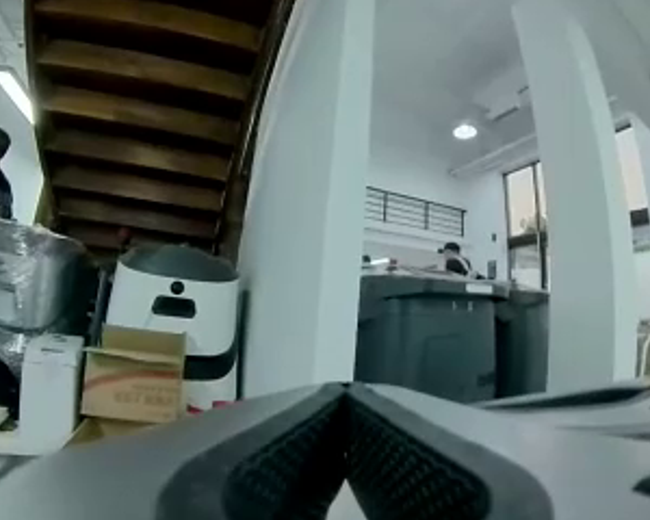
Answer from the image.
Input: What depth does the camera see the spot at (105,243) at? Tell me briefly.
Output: The depth is 2.13 meters.
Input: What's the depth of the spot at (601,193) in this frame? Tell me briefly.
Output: Close to 0.84 meters.
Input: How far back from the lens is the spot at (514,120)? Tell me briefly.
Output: 5.69 meters from the camera.
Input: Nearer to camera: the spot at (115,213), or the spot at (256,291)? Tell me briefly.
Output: The spot at (256,291), by the look of it.
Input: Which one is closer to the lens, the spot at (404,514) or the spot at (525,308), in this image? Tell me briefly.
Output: The nearer one is the spot at (404,514).
